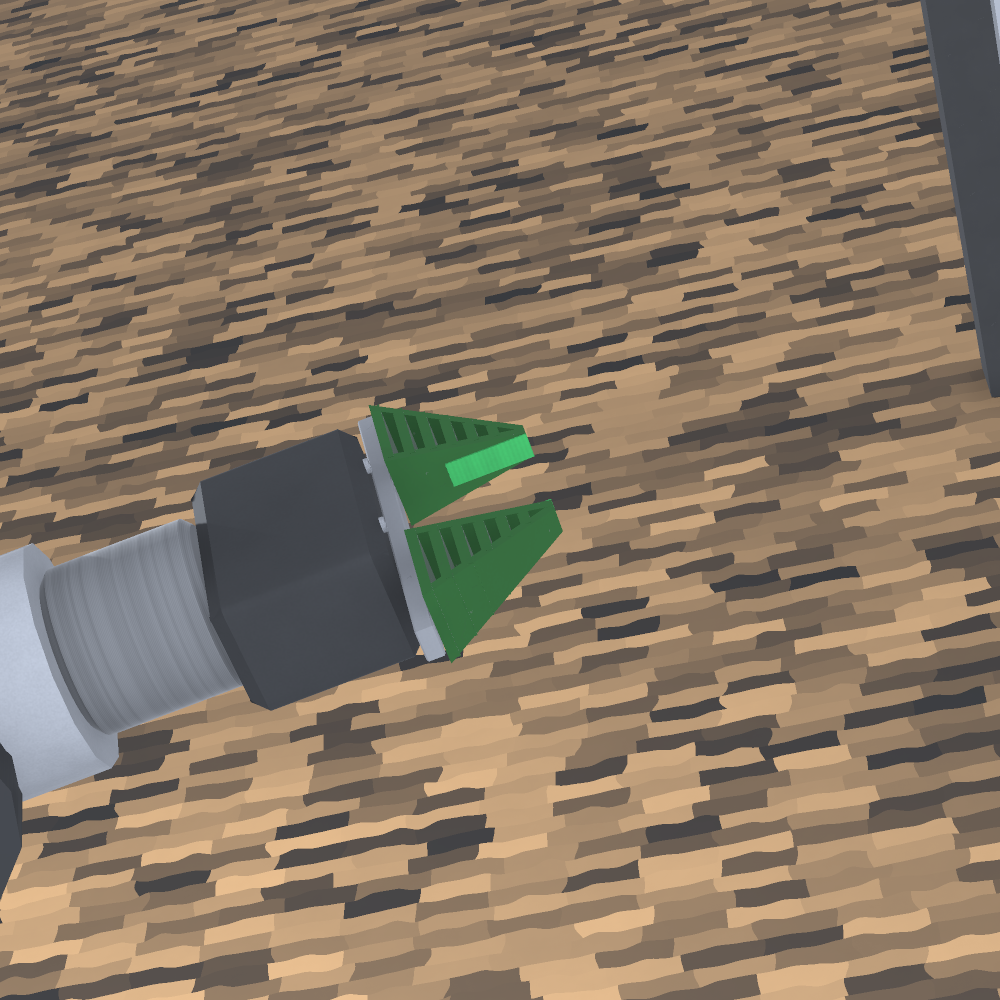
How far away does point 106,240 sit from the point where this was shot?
3.53 m.

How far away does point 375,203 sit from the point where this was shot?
3.40 m.

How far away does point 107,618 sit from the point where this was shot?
0.74 m.

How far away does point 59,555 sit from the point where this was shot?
2.85 m.

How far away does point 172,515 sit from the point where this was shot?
2.86 m.

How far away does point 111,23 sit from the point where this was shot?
4.25 m.

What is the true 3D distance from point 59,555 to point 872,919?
1.19 m.

